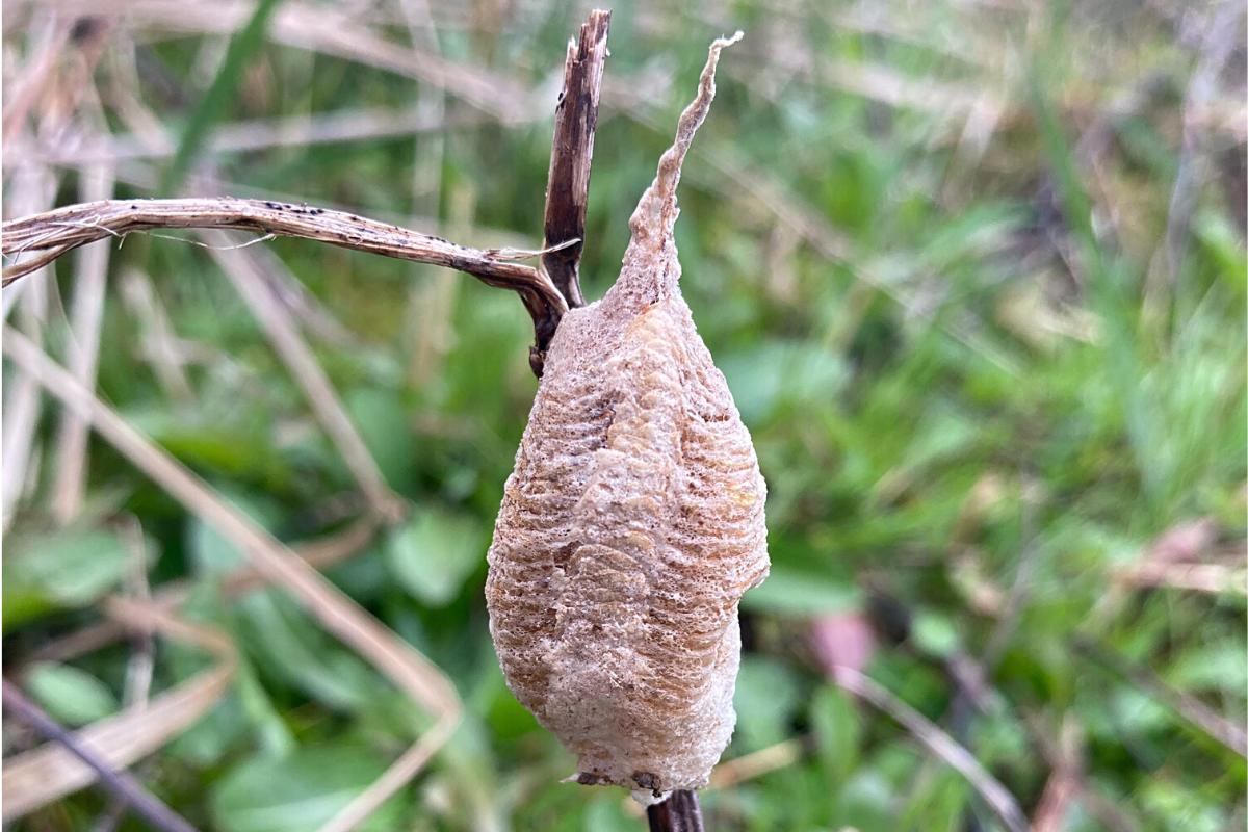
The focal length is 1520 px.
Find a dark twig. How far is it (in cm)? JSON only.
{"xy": [574, 156], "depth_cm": 8.7}
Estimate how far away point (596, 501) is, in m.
0.085
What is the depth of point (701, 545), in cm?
8.5
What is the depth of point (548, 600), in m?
0.087
